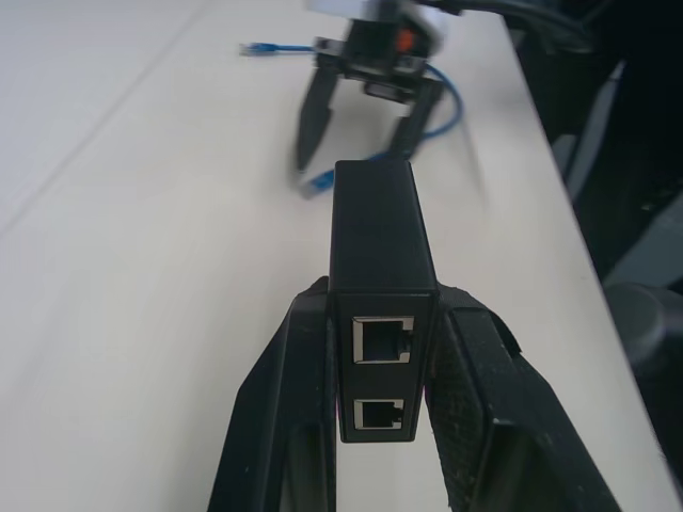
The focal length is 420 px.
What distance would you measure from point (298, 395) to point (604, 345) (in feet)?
0.788

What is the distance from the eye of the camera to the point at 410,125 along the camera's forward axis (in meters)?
0.268

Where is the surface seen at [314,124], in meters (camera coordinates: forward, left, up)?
(0.272, 0.018, 0.085)

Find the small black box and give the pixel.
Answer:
(376, 229)

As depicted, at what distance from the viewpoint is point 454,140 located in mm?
358

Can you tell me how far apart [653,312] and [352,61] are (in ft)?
1.112

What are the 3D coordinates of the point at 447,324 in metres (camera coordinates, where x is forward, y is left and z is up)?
(0.074, -0.018, -0.012)

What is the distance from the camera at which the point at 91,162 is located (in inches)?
12.29

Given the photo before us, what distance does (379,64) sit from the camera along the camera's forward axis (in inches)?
10.25

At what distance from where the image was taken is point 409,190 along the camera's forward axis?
0.102 metres

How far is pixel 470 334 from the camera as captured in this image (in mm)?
70

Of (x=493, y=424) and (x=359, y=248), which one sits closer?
(x=493, y=424)

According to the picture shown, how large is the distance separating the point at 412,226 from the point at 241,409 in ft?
0.165

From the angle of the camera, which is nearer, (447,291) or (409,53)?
(447,291)

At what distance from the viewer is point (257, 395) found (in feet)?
0.207

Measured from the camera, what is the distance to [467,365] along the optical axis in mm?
64

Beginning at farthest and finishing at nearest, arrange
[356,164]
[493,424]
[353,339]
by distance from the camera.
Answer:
[356,164] > [353,339] > [493,424]

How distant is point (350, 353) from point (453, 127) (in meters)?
0.332
